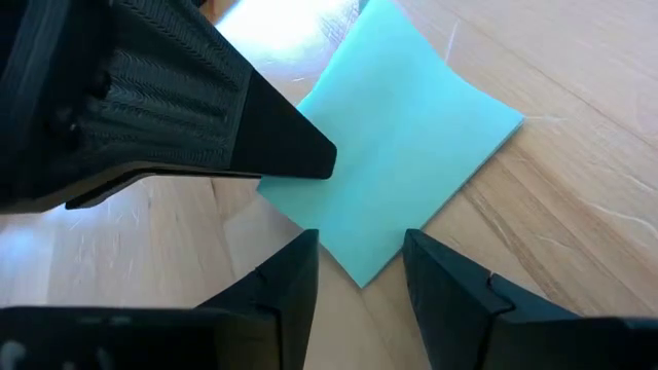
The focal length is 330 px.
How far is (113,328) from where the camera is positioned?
1.38 inches

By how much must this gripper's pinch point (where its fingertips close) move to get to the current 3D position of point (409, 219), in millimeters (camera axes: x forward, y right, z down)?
(0, 16, -9)

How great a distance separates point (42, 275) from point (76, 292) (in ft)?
0.134

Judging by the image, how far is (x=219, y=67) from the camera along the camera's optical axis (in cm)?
8.0

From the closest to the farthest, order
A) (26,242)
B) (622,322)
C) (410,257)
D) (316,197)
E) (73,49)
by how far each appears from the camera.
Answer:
(622,322)
(73,49)
(410,257)
(316,197)
(26,242)

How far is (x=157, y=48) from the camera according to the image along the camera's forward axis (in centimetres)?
7.1

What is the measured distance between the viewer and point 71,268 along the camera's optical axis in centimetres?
17.0

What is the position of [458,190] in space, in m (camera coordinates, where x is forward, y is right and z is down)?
(0.107, 0.041, 0.000)

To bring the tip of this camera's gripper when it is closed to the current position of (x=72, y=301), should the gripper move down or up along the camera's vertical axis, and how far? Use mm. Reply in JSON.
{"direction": "down", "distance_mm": 36}

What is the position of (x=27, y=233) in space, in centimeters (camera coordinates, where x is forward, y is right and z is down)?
(21.1, -19.5, 2.9)

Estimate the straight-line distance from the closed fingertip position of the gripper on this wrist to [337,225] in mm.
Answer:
13

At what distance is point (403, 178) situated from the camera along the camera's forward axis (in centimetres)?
11.5

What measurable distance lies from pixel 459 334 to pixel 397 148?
6.6 cm

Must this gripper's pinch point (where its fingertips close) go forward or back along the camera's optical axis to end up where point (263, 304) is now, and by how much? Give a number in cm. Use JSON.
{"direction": "back", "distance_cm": 4.9}

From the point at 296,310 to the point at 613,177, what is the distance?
95 millimetres

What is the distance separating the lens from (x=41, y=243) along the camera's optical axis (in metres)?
0.197

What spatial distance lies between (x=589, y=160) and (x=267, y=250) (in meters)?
0.108

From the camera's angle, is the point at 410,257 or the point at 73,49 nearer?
the point at 73,49

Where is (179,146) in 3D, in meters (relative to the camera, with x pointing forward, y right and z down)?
(0.078, -0.036, -0.010)

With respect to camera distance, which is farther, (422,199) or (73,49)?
(422,199)

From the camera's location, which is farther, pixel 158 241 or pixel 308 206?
pixel 158 241

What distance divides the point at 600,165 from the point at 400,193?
0.192 feet

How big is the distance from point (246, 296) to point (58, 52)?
5.7 cm

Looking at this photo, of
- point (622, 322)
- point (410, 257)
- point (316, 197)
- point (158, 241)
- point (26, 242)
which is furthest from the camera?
point (26, 242)

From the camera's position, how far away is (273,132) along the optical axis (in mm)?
95

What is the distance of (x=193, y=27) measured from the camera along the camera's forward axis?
75 millimetres

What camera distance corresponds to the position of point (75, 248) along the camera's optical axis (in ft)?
0.579
